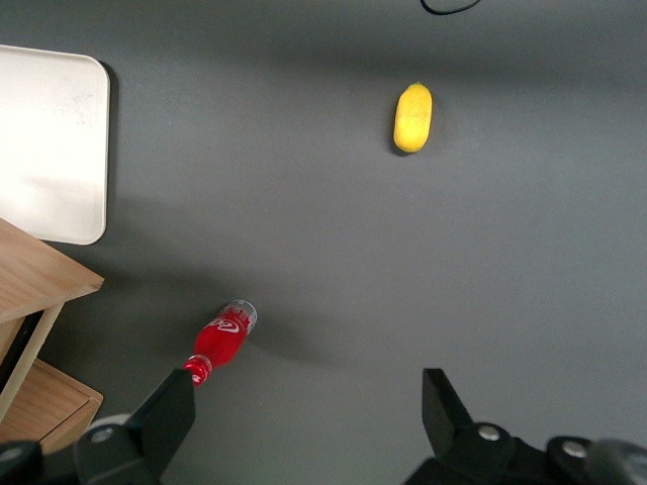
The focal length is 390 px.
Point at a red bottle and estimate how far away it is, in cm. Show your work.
Pixel: (220, 338)
Edges: (205, 327), (234, 356)
Size in the image = sqrt((234 - 205)**2 + (356 - 327)**2) = 41 px
Real size ~ 5.2 cm
Distance = focal length * real size / size in the image = 390 * 5.2 / 41 = 49.5 cm
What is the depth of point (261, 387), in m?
0.616
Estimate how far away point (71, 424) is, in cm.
55.2
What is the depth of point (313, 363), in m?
0.607
